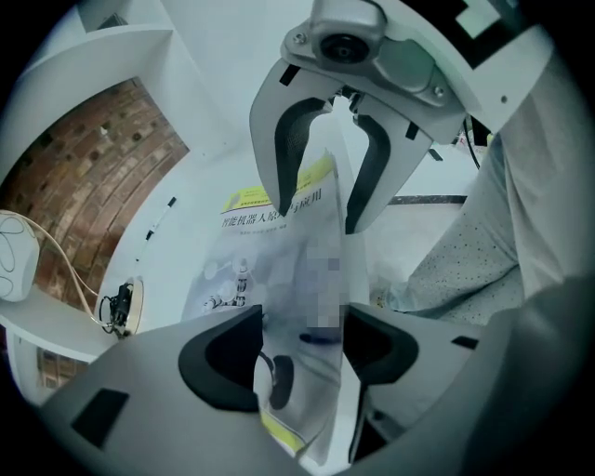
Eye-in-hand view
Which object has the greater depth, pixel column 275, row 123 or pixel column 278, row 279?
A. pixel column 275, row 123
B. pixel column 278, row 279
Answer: B
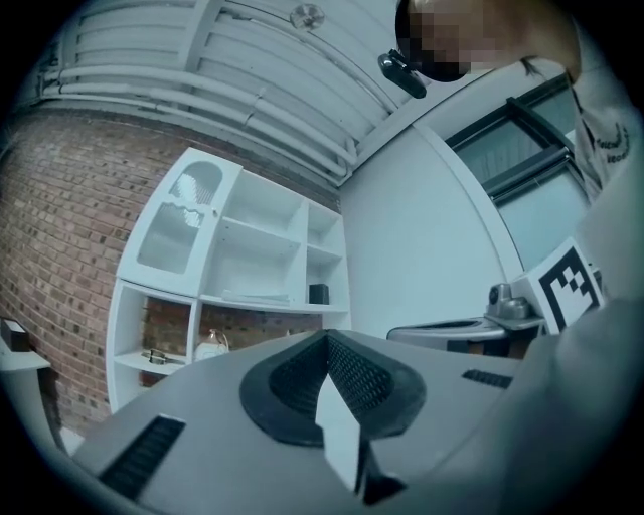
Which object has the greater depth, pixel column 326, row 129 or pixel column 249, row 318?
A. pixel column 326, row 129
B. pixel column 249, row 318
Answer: A
